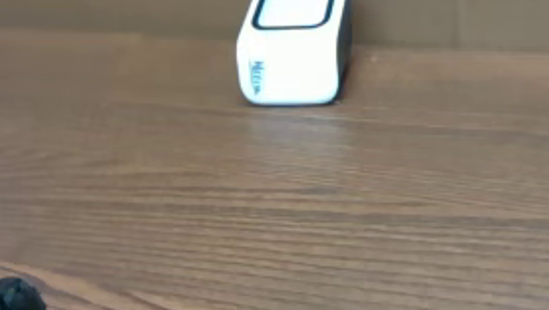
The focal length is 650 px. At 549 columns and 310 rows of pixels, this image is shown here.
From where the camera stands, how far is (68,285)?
0.416 meters

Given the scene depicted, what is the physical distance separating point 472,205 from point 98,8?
2.004 ft

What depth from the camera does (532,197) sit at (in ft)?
1.322

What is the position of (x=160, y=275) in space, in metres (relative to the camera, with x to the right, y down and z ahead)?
(-0.066, 0.070, 0.407)

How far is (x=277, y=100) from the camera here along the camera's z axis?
0.567 m

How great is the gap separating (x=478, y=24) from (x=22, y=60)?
20.52 inches

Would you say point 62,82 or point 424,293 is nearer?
point 424,293

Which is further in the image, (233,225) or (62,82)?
(62,82)

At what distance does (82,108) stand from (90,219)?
197mm

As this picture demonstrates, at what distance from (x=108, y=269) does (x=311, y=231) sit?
0.413 ft

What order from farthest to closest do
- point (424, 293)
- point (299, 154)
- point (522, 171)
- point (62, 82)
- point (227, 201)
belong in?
point (62, 82) → point (299, 154) → point (227, 201) → point (522, 171) → point (424, 293)

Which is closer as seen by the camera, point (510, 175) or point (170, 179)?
point (510, 175)

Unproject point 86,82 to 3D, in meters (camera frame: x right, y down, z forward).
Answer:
(-0.191, -0.077, 0.691)

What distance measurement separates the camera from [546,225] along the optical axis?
379 mm

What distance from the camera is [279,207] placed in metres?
0.444

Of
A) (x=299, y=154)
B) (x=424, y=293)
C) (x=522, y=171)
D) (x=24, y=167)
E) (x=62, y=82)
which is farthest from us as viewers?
(x=62, y=82)

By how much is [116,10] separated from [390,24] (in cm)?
37.5

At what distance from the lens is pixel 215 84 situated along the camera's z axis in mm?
635

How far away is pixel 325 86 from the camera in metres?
0.549

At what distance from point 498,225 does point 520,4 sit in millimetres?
277

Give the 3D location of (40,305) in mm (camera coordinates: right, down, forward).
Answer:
(-34, 22, 105)

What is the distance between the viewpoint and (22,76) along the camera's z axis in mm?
737

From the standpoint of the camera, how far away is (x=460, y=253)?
0.373 meters
